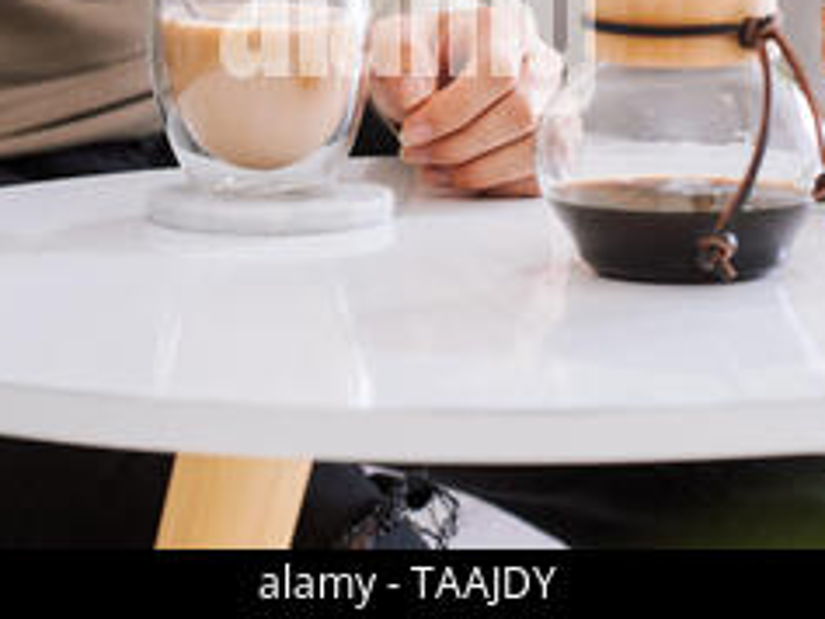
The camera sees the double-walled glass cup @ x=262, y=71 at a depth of 120.5 cm.
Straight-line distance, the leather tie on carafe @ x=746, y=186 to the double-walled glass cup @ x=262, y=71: 20.8 cm.
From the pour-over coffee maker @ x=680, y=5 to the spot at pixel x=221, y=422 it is 24.9 cm.
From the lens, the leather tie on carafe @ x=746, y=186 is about 111.4 cm away.
